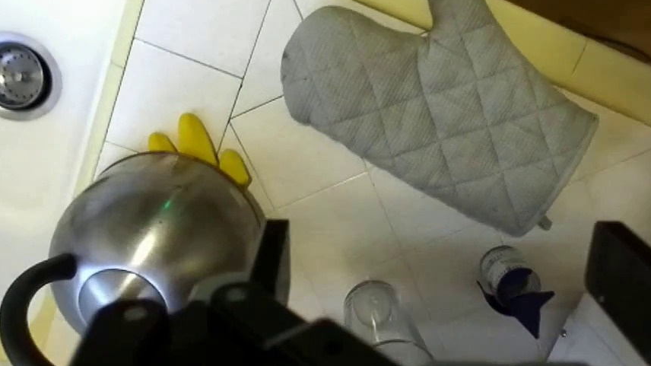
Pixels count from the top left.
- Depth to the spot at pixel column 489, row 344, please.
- 67.7cm
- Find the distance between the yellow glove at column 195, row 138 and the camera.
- 54.6cm
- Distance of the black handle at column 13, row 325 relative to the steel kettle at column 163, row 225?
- 12.8cm
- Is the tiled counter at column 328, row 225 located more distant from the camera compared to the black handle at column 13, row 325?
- yep
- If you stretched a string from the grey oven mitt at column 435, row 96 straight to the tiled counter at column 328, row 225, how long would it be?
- 18.3cm
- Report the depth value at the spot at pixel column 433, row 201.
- 60.5cm
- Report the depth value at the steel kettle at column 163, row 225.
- 46.4cm
